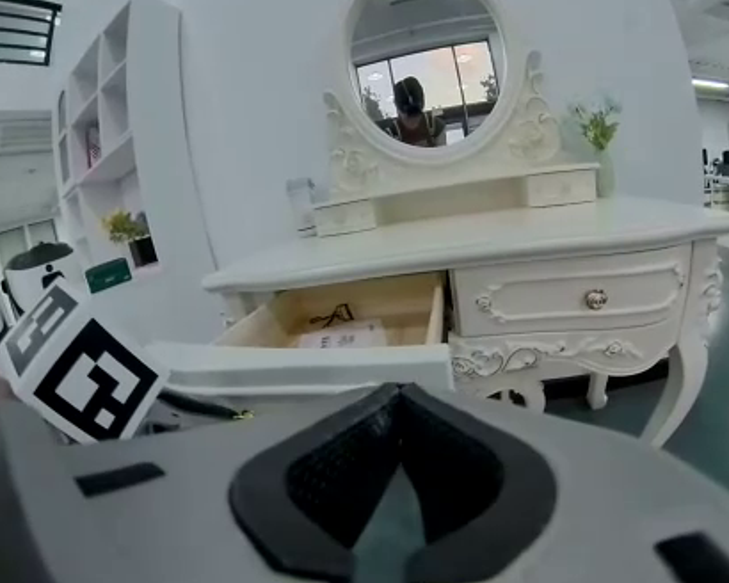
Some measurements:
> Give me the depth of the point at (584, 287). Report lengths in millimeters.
308
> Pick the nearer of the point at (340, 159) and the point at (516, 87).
point at (516, 87)
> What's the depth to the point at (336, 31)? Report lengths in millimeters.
579
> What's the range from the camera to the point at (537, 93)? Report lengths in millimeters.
490
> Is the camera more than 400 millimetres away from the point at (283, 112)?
Yes.
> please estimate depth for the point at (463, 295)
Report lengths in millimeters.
385
